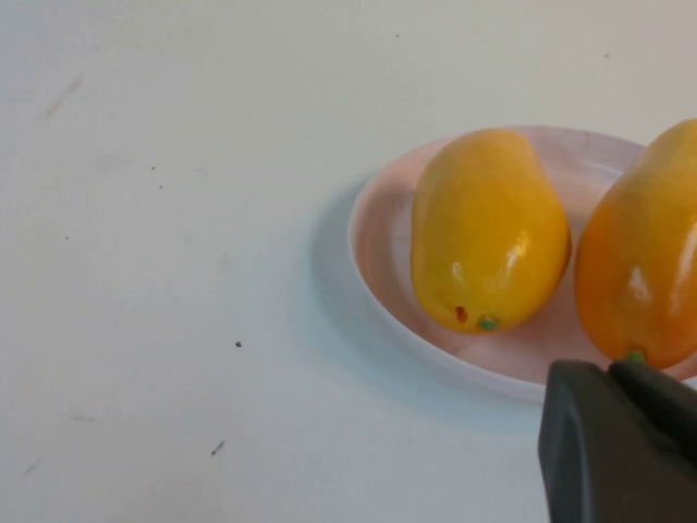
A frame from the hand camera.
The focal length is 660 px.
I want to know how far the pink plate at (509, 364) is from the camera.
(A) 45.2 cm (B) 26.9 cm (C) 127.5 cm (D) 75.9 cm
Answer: B
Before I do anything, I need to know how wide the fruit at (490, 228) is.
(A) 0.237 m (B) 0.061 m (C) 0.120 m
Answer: B
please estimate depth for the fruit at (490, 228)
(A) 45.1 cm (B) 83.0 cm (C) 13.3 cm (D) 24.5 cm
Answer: D
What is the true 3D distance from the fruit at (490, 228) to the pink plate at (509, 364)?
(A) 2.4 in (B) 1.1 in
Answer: A
